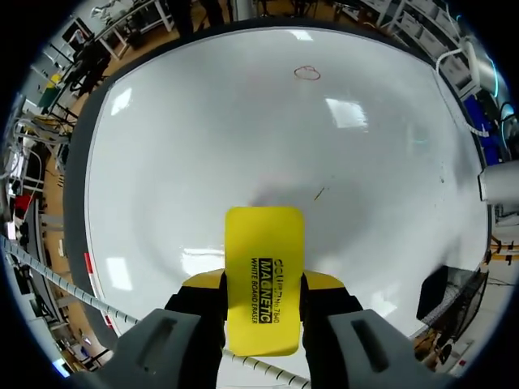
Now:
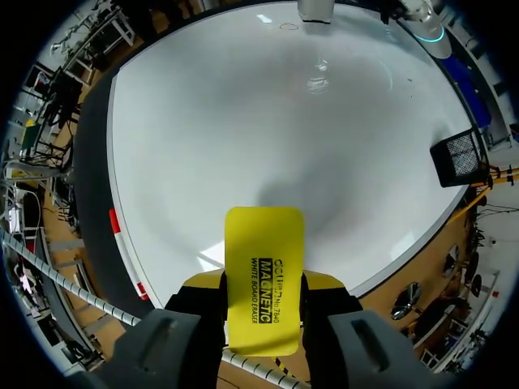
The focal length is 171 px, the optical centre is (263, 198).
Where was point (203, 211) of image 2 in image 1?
[153, 303]
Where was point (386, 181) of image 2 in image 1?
hidden
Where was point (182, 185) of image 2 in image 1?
[137, 274]
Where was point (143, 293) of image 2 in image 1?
[108, 324]
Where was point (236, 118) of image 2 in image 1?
[189, 229]
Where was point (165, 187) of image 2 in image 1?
[125, 267]
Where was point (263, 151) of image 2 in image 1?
hidden
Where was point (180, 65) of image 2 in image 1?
[156, 111]
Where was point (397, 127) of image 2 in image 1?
[393, 265]
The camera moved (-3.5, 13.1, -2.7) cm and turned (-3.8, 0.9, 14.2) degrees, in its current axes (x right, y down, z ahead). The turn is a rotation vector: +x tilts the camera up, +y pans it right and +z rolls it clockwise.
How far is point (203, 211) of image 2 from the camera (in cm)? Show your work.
Same point in image 1: (153, 303)
Lens distortion: too large to triangulate
Depth by eye ≈ 17.8 cm
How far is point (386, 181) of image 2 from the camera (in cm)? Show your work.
Same point in image 1: hidden, so can't triangulate
Depth by eye ≈ 17.2 cm
